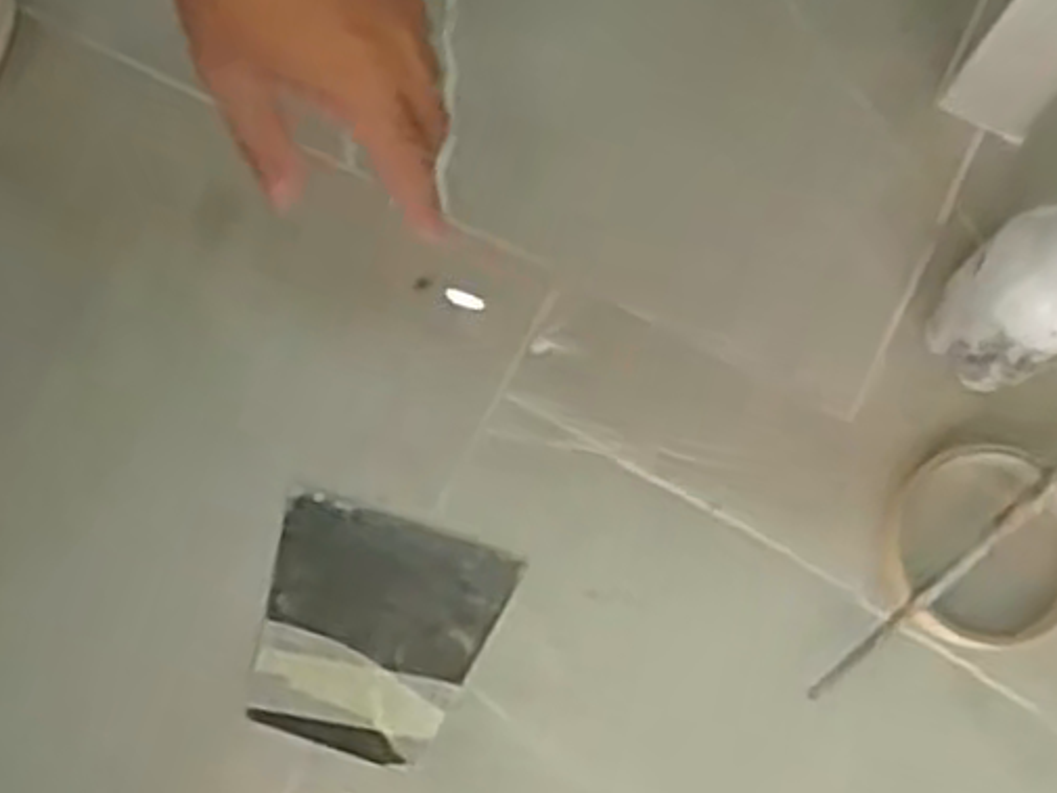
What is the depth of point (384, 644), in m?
0.611
